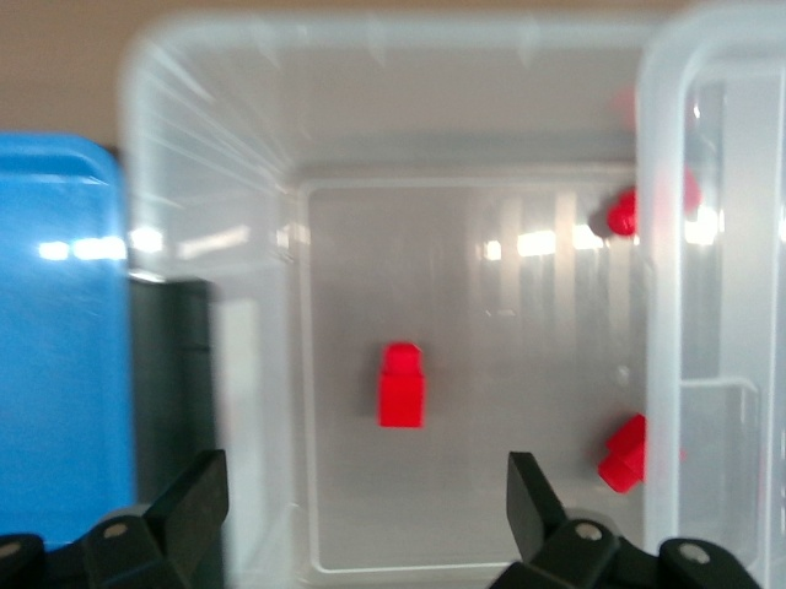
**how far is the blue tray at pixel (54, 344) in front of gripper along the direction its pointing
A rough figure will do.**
19 cm

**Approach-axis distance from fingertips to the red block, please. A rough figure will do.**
17 cm

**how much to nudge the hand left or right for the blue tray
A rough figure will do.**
25 cm left

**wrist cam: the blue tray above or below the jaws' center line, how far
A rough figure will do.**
1 cm up

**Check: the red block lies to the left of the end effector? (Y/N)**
N

